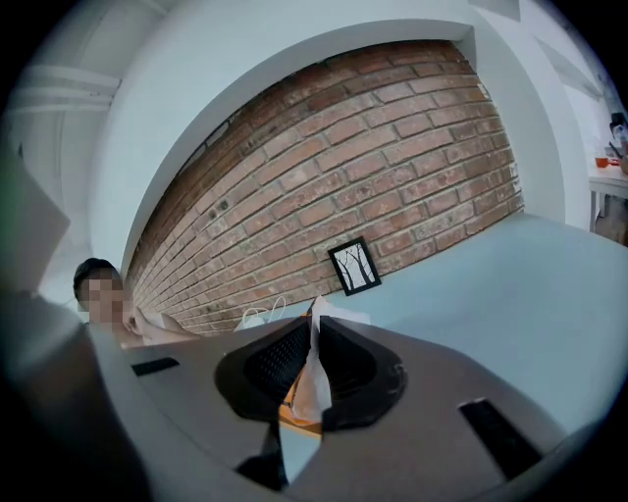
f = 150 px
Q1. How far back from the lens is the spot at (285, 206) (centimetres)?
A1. 43.3 cm

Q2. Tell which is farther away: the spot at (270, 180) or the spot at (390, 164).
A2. the spot at (270, 180)

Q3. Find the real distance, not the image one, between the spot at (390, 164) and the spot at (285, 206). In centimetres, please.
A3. 32.3 cm

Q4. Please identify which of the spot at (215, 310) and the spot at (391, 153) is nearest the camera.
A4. the spot at (391, 153)

